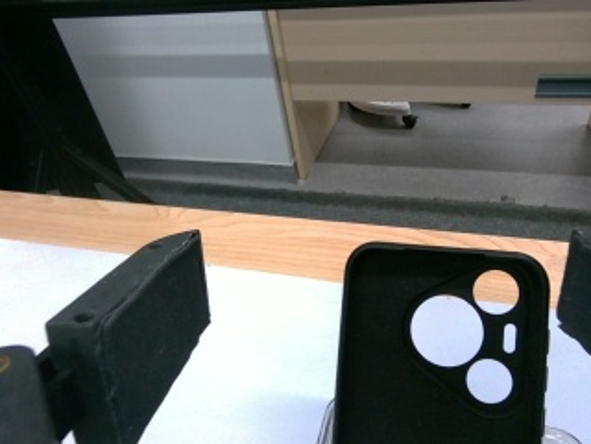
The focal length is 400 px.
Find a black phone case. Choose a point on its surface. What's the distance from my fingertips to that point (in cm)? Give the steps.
Where the fingertips would meet: at (379, 245), depth ≈ 11.2 cm
Black phone case: at (407, 402), depth ≈ 16.1 cm
Forward = object depth − fingertip depth = 16.1 − 11.2 = 4.9 cm
Right of the fingertips ≈ 1.5 cm
Down from the fingertips ≈ 6.6 cm
Total distance = √(forward² + right² + down²) = √(4.9² + 1.5² + 6.6²) = 8.4 cm
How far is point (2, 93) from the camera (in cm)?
118.8
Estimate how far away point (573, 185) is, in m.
1.45
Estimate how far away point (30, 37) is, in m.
1.13
